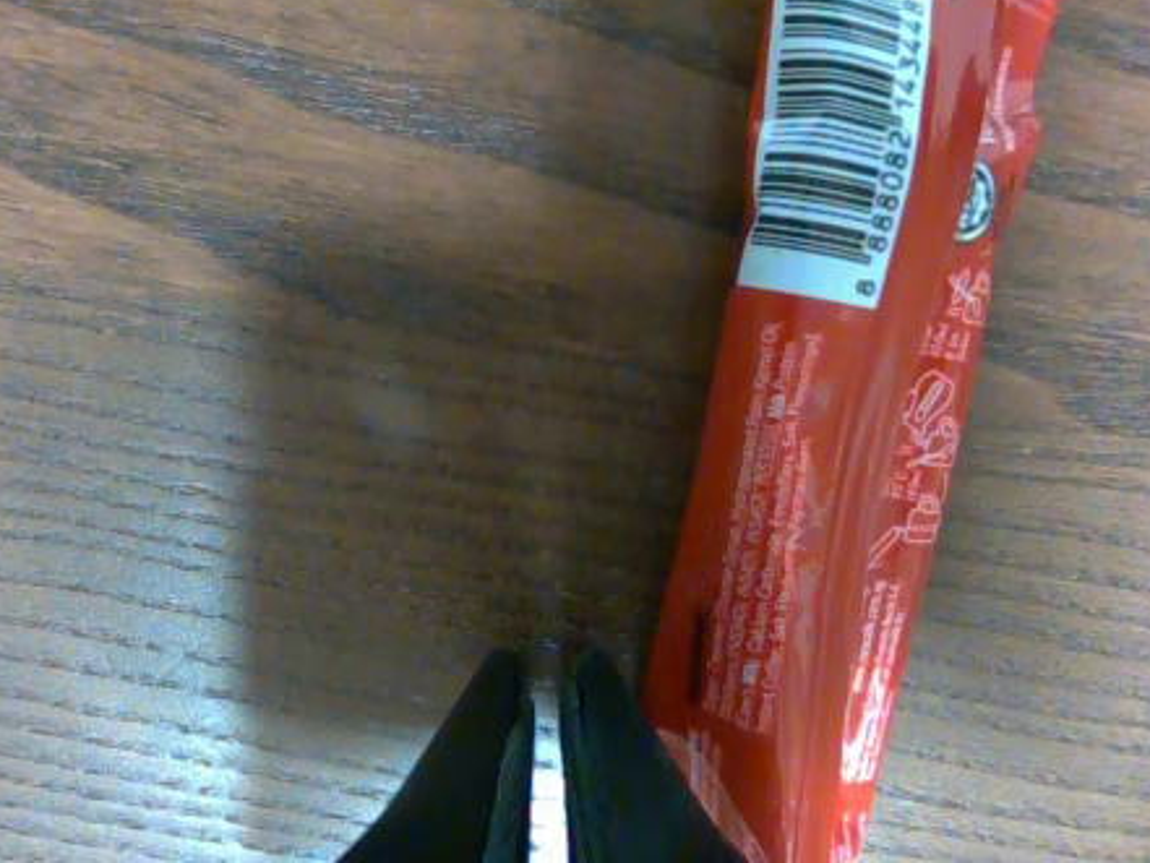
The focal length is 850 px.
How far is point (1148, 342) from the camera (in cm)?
9.2
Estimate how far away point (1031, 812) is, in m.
0.099
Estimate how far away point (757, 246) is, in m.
0.083
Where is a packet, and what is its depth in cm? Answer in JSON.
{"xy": [914, 6], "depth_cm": 7.8}
